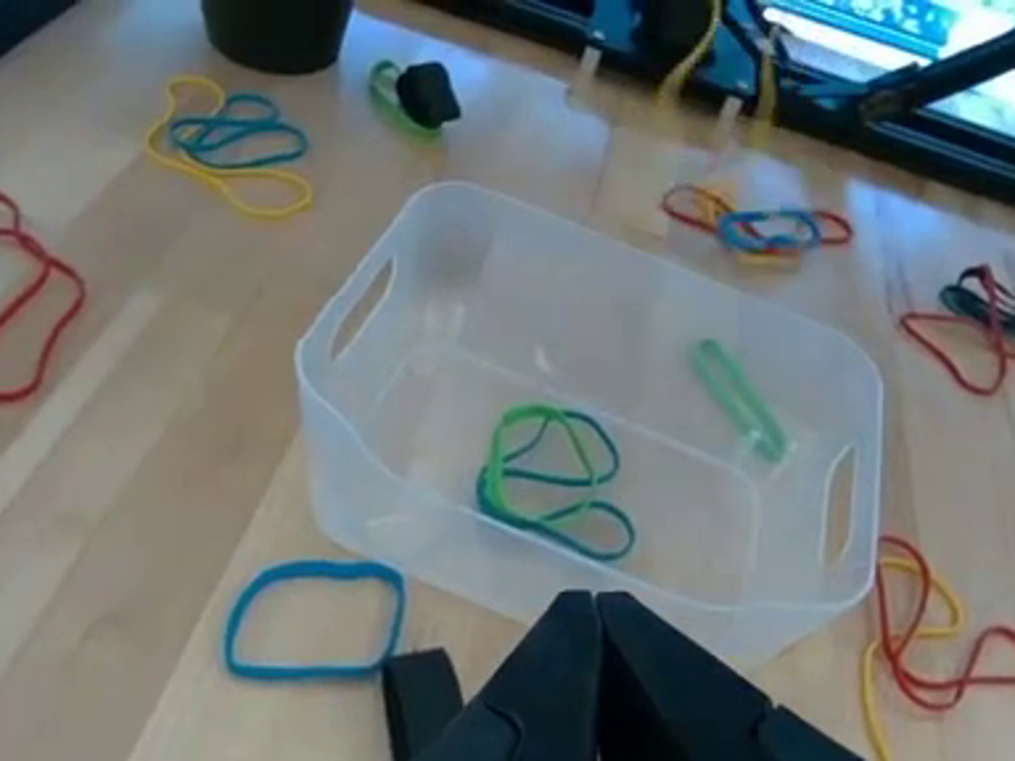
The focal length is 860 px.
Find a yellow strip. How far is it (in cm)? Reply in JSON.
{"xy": [215, 175], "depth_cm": 43.9}
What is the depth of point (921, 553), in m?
0.388
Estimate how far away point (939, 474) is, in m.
0.425
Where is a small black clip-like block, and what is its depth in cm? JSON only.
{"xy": [421, 83], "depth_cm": 49.5}
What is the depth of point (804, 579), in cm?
36.2
